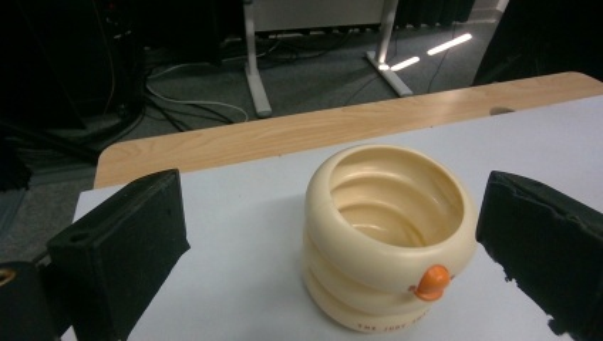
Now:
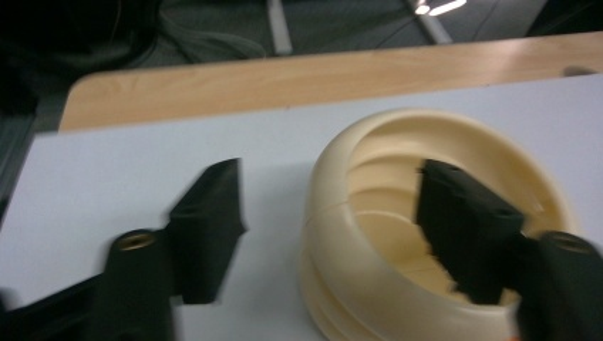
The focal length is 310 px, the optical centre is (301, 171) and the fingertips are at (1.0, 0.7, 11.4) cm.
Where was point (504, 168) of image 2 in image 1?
[435, 180]
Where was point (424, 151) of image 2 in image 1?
[380, 172]
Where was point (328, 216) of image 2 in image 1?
[320, 211]
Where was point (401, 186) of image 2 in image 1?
[370, 201]
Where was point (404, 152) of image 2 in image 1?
[367, 175]
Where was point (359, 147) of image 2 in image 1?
[336, 170]
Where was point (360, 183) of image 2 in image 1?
[342, 201]
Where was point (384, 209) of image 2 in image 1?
[362, 222]
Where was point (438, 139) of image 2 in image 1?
[388, 164]
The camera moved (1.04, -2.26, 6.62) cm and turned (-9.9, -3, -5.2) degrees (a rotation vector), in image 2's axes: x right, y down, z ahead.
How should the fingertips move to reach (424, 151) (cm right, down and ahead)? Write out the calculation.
In image 1: (380, 172)
Lens distortion: small
Without the rotation = (380, 172) rotated by (9.9, 3, 5.2) degrees = (401, 126)
Parallax in y = 126 - 151 = -25 px
Pixels from centre = 126 - 171 = -45 px
Depth = (focal length * move down - pixels from centre * move ahead) / parallax = (310 * (-2.26) - (-45) * 6.62) / (-25) = (-700.6 - (-297.9)) / (-25) = -402.7 / (-25) = 16.1 cm
Right of the camera = (x - centre x) * depth / focal length = (424 - 301) * 16.1 / 310 = 6.4 cm
Down from the camera = (y - centre y) * depth / focal length = (151 - 171) * 16.1 / 310 = -1.0 cm
Offset = (right, down, depth) - fingertips = (6.4, -1.0, 16.1) - (1.0, 0.7, 11.4) = (5.4, -1.7, 4.7) cm
If I closed now, would that point be between the fingertips? no
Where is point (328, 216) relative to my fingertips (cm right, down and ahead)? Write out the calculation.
In image 1: (320, 211)
Lens distortion: small
Without the rotation = (320, 211) rotated by (9.9, 3, 5.2) degrees = (335, 160)
Parallax in y = 160 - 216 = -56 px
Pixels from centre = 160 - 171 = -11 px
Depth = (focal length * move down - pixels from centre * move ahead) / parallax = (310 * (-2.26) - (-11) * 6.62) / (-56) = (-700.6 - (-72.82)) / (-56) = -627.78 / (-56) = 11.2 cm
Right of the camera = (x - centre x) * depth / focal length = (328 - 301) * 11.2 / 310 = 1.0 cm
Down from the camera = (y - centre y) * depth / focal length = (216 - 171) * 11.2 / 310 = 1.6 cm
Offset = (right, down, depth) - fingertips = (1.0, 1.6, 11.2) - (1.0, 0.7, 11.4) = (0.0, 0.9, -0.2) cm
If I closed now, would that point be between the fingertips? yes
